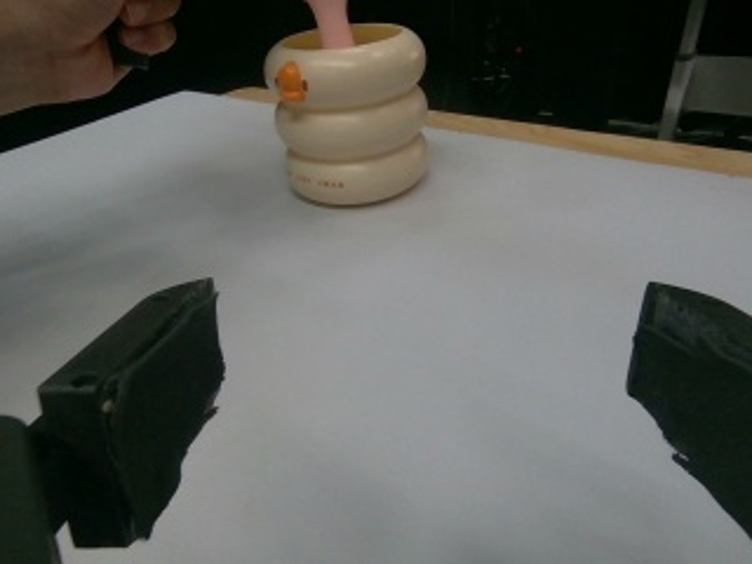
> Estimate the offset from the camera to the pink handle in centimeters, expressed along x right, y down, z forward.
(-2.2, -14.9, 29.6)
